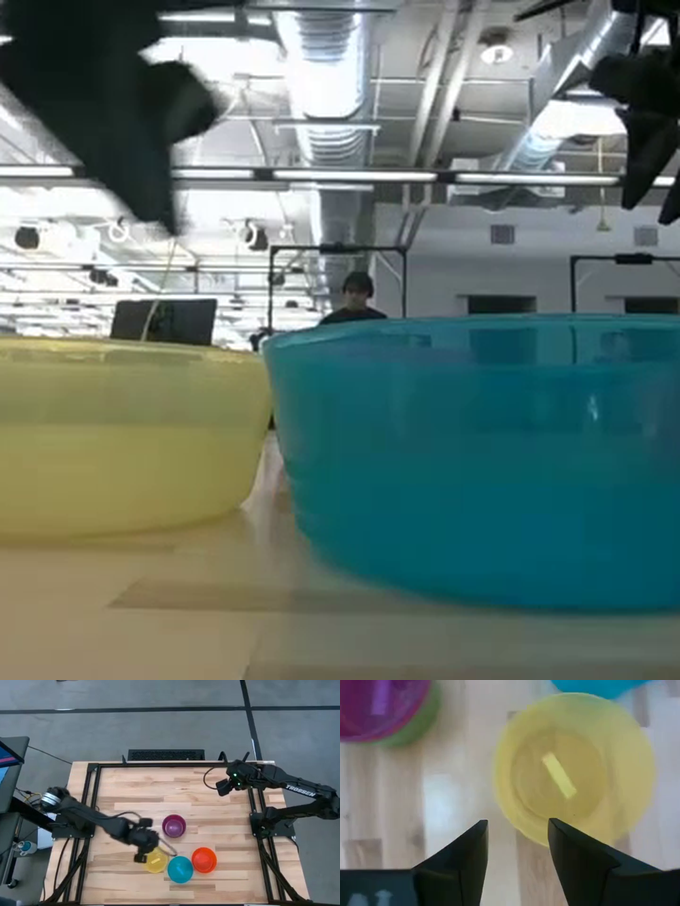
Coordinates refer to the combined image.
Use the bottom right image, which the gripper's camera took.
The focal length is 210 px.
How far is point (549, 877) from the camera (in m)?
0.193
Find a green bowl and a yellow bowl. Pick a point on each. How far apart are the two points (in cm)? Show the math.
Green bowl: at (420, 720), depth ≈ 19.0 cm
Yellow bowl: at (573, 777), depth ≈ 19.8 cm
Difference across the image ≈ 15.2 cm
Depth difference = 19.8 − 19.0 = 0.8 cm
Distance = √(difference across the image² + depth difference²) = √(15.2² + 0.8²) = 15.2 cm
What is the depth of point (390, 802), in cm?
20.5
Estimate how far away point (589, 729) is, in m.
0.197
